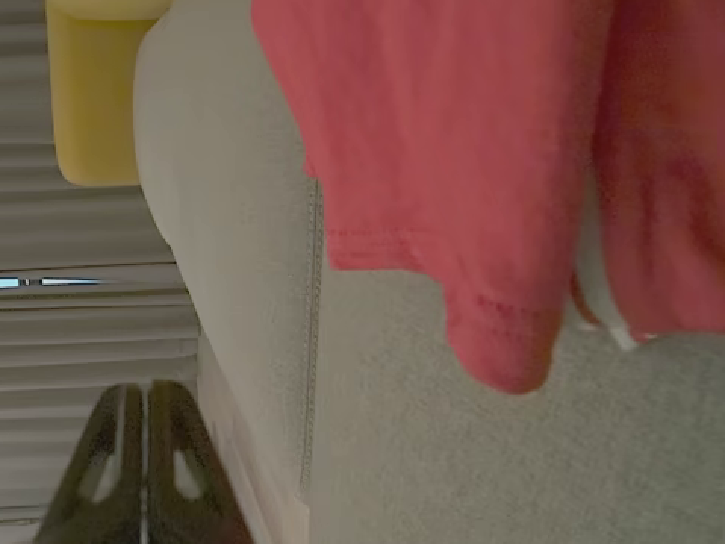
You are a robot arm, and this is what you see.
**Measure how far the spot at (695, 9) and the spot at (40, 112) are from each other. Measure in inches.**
about 140.9 in

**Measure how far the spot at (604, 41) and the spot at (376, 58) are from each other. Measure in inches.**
about 2.8 in

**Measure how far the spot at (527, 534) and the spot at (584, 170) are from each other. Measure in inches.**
about 4.2 in

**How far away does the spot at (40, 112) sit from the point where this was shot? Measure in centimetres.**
about 330.1 cm

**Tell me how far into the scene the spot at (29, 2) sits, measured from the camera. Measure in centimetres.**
about 316.8 cm

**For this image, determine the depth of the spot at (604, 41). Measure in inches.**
about 5.8 in

